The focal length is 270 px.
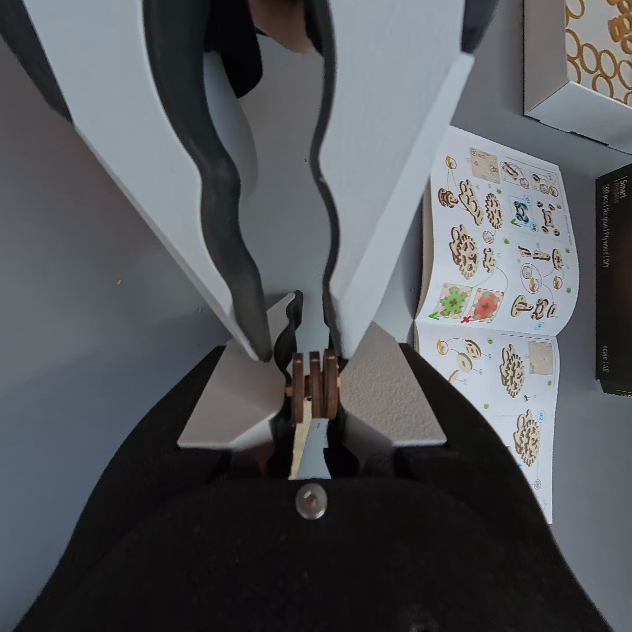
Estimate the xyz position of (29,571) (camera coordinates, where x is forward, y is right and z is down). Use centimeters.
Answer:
(12.3, -13.3, 11.8)

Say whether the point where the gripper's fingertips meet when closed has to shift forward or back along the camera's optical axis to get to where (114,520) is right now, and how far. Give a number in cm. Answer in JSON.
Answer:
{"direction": "back", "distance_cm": 10.2}

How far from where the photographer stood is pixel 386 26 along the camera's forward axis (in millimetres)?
38

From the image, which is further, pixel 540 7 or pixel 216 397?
pixel 540 7

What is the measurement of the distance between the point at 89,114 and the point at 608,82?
435mm

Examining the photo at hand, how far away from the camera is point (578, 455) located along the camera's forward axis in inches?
9.04

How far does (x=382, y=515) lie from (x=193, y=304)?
13.5 cm

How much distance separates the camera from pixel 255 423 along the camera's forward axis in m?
0.068

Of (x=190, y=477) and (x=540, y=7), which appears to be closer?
(x=190, y=477)

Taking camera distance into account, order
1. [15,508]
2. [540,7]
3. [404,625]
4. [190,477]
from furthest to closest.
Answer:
[540,7]
[15,508]
[190,477]
[404,625]

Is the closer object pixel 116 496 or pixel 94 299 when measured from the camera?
pixel 116 496

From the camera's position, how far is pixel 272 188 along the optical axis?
16.3cm

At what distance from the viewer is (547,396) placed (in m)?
0.219

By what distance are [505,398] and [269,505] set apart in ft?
0.730

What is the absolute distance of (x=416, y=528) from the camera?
47mm

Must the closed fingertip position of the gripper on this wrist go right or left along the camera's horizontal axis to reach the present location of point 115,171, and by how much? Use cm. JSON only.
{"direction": "left", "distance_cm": 3.7}

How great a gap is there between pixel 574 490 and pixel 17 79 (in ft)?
1.514

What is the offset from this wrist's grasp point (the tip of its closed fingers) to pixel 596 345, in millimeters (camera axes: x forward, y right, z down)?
(88, 257, 40)

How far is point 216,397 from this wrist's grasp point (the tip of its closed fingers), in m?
0.090

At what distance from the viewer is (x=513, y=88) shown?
0.224 metres

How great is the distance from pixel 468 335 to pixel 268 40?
0.237 meters

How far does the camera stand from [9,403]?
123 millimetres

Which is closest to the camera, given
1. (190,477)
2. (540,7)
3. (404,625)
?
(404,625)

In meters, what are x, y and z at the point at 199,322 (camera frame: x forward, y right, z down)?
(0.148, -0.065, 0.003)

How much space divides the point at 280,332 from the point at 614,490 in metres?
0.353

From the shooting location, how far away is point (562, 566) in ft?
0.149

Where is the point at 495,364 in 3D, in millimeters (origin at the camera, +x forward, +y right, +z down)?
(203, 138, 37)
